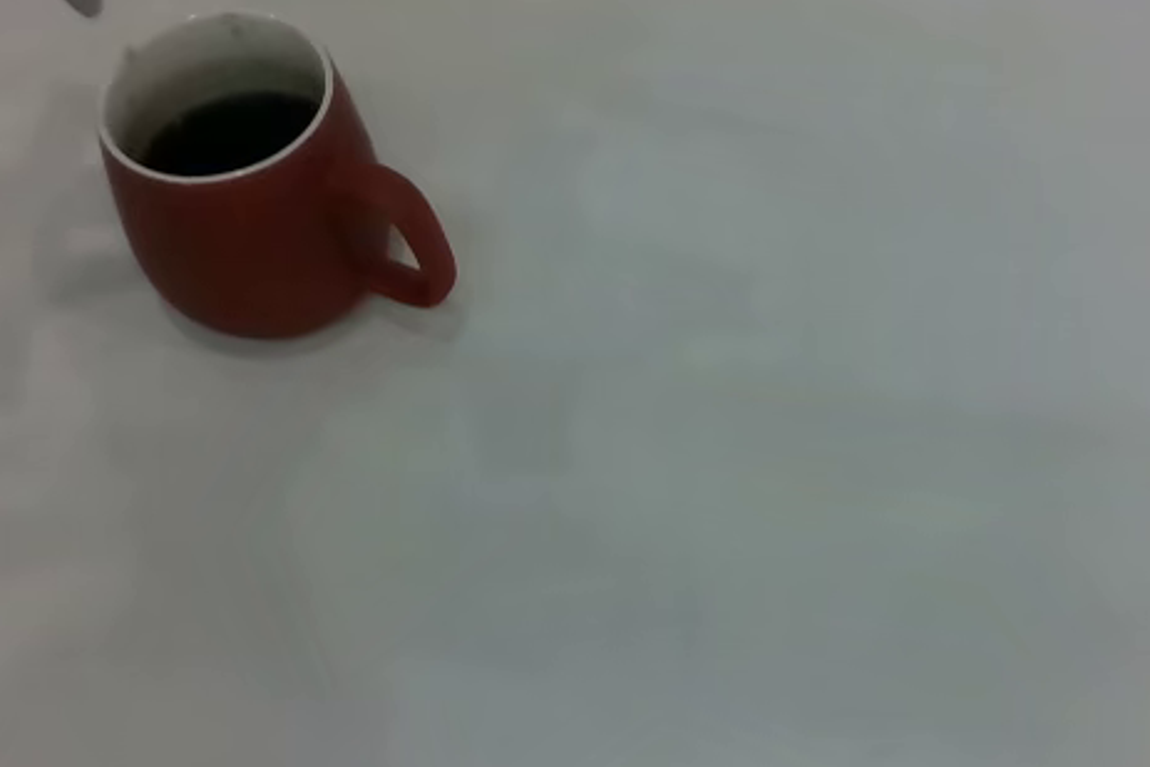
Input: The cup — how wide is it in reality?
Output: 9.4 cm
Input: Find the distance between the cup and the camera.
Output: 51.2 cm
